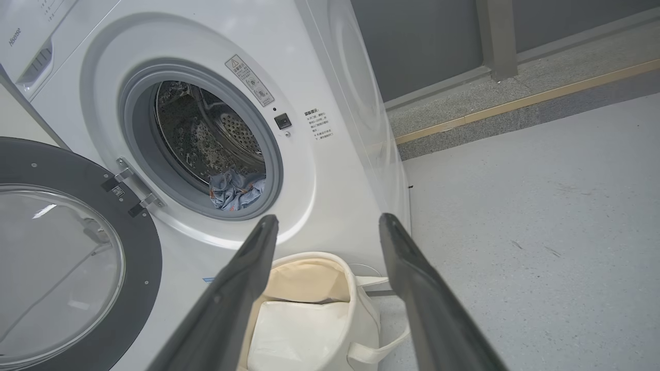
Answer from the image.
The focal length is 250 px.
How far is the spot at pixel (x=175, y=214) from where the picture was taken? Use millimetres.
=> 667 mm
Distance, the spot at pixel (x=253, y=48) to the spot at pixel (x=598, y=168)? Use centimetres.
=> 95.9 cm
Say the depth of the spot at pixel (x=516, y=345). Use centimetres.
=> 47.7 cm
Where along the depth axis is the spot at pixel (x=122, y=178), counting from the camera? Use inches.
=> 23.0 in
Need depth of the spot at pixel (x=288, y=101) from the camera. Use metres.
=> 0.391 m
